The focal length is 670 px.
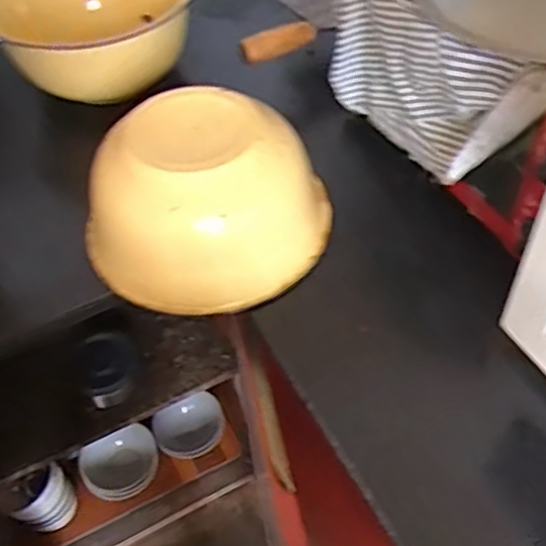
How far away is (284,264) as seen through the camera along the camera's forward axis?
63.1cm

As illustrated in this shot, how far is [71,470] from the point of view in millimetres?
1254

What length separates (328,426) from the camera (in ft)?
1.805

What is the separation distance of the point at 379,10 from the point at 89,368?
2.034 ft

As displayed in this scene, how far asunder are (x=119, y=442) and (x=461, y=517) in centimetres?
86.4

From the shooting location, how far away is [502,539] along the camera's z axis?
0.494 meters

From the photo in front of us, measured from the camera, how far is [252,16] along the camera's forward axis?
98.4 cm

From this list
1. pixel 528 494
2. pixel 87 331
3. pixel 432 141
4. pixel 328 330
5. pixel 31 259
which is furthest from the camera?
pixel 87 331

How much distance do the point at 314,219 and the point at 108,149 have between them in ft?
0.665

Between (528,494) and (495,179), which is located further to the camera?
(495,179)

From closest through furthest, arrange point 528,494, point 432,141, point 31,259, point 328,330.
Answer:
point 528,494 → point 328,330 → point 432,141 → point 31,259

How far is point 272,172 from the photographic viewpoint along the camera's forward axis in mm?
606

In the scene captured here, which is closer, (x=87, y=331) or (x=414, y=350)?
(x=414, y=350)

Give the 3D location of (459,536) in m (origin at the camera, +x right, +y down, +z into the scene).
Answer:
(0.146, 0.206, 0.500)

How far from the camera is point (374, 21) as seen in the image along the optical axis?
25.63 inches

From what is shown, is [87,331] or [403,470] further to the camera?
[87,331]

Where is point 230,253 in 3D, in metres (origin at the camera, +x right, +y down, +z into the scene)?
(-0.038, -0.016, 0.608)

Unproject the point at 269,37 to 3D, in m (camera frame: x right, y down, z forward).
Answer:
(-0.002, -0.260, 0.772)

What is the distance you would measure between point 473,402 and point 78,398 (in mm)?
624

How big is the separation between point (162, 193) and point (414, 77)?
10.18 inches

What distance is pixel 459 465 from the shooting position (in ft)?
1.727

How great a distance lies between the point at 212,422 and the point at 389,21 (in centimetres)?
88.4

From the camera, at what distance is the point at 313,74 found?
869mm
